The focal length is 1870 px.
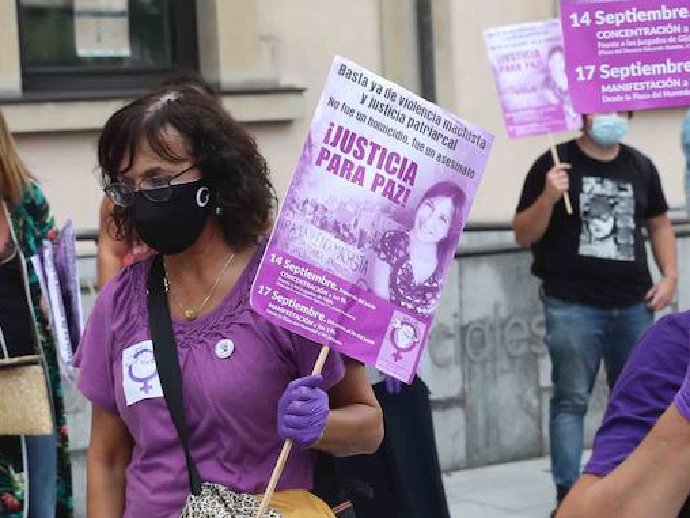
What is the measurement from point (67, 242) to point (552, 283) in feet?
9.33

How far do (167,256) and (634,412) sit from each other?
4.91 feet

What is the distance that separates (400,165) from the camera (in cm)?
338

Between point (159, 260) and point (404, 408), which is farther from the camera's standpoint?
point (404, 408)

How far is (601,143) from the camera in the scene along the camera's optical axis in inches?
309

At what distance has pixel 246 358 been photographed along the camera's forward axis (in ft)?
11.3

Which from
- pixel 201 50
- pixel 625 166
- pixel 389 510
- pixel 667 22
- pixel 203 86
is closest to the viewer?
pixel 667 22

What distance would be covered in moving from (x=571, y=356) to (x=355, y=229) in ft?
15.3

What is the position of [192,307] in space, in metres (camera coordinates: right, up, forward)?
(-0.29, -0.09, 3.55)

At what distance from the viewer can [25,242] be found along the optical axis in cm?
580

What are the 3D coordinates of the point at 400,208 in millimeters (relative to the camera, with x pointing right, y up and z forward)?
(100, 91, 3403)

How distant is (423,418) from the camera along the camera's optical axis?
6933mm

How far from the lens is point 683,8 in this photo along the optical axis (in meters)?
3.10

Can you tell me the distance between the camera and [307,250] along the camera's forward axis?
3.36 metres

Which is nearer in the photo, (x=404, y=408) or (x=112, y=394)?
(x=112, y=394)

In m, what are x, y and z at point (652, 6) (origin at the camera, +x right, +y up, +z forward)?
(0.51, 0.42, 3.11)

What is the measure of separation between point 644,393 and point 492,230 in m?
7.40

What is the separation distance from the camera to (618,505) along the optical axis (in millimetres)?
2210

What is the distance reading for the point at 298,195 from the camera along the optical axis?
133 inches

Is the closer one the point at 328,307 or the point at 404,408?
the point at 328,307

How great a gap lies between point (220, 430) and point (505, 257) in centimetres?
611

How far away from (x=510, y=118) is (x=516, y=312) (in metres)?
1.95

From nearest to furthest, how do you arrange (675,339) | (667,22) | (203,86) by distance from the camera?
1. (675,339)
2. (667,22)
3. (203,86)
